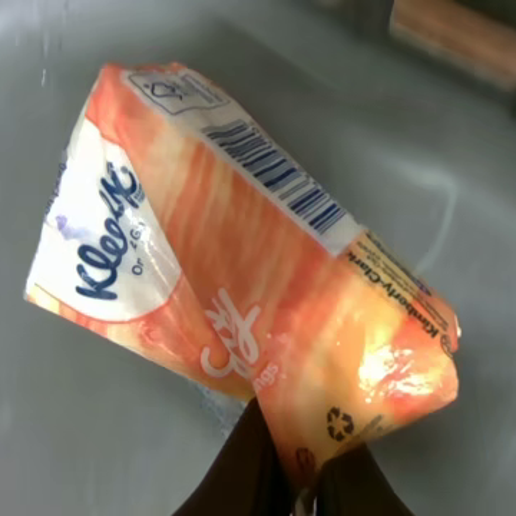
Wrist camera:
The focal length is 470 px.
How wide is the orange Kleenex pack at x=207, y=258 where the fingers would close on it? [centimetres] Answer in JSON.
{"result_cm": 4.0}
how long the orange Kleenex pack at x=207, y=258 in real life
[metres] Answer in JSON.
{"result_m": 0.073}
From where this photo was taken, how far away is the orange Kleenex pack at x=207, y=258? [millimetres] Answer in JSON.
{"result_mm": 74}
